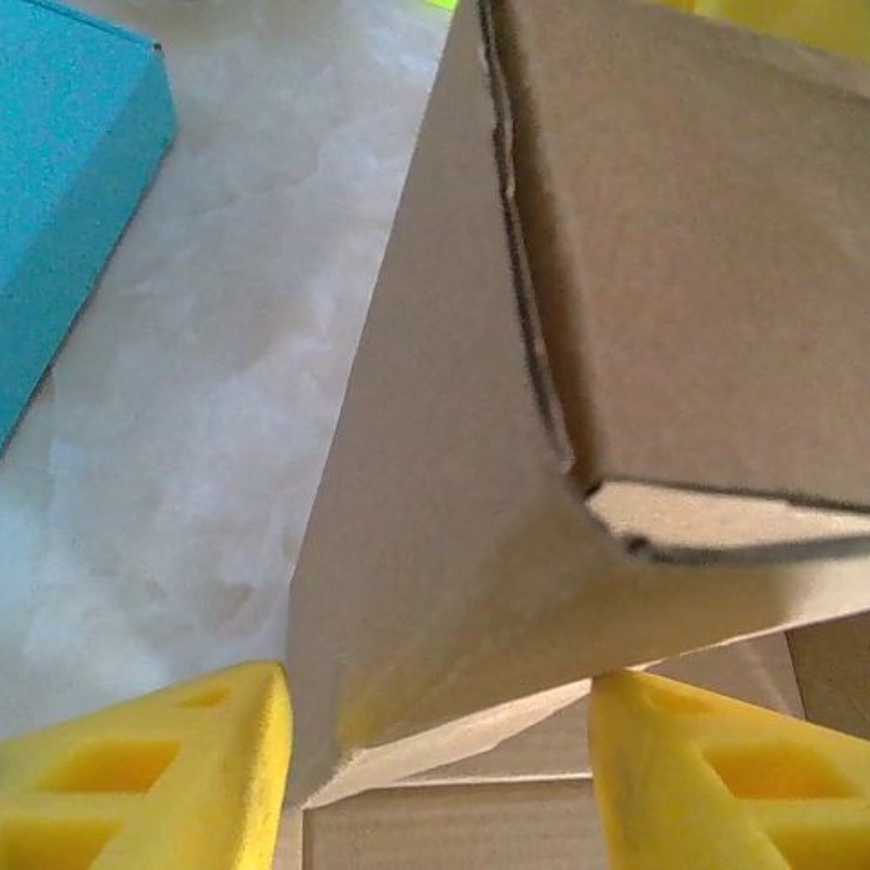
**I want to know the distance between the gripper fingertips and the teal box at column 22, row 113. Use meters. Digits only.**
0.192

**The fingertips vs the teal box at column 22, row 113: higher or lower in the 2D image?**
lower

